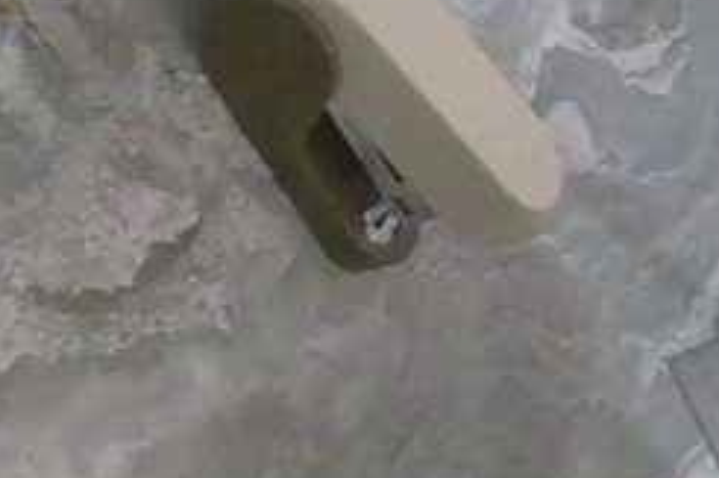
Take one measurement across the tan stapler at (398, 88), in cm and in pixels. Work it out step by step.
True size ≈ 4.3 cm
Endpoints: (279, 184), (469, 32)
Apparent size = √((469 − 279)² + (184 − 32)²) = 243 px
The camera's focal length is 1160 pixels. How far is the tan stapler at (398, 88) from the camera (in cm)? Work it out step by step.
Depth = focal length × true size / apparent size = 1160 × 4.3 / 243 = 20.5 cm
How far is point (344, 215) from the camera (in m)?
0.22
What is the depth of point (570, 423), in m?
0.29
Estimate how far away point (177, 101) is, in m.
0.20
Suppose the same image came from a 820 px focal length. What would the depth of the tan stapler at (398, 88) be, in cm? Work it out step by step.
Depth = focal length × true size / apparent size = 820 × 4.3 / 243 = 14.5 cm
